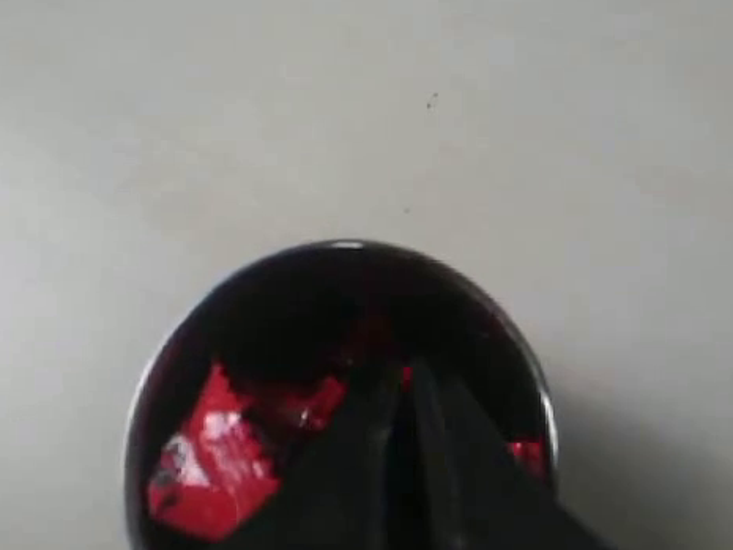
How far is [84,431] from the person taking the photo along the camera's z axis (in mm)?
201

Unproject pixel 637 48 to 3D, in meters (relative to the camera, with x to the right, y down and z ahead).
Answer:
(0.081, -0.068, 0.224)

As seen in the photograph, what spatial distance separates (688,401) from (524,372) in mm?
83

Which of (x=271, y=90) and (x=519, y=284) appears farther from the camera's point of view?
(x=271, y=90)

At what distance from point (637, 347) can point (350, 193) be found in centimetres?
8.6

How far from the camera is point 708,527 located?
0.183m

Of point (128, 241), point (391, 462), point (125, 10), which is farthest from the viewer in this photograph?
point (125, 10)

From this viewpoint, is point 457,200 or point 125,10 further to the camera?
point 125,10

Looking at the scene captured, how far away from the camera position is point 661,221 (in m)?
0.207

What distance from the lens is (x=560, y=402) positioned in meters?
0.195

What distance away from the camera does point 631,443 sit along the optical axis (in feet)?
0.623

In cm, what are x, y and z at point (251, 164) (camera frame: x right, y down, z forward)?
(-3.3, -3.1, 22.1)

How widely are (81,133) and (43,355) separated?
0.212 feet

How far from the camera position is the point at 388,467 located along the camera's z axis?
9.0 centimetres

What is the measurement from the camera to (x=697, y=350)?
19.5 cm

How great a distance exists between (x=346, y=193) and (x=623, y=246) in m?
0.077

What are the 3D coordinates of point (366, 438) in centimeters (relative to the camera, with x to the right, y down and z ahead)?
(0.0, 1.9, 9.3)

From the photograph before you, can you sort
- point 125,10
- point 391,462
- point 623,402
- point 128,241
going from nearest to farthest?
point 391,462, point 623,402, point 128,241, point 125,10

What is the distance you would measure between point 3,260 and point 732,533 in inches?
7.70

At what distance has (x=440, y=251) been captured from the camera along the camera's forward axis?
0.685ft

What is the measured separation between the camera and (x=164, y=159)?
0.223 metres

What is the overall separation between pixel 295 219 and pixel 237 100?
0.043 meters
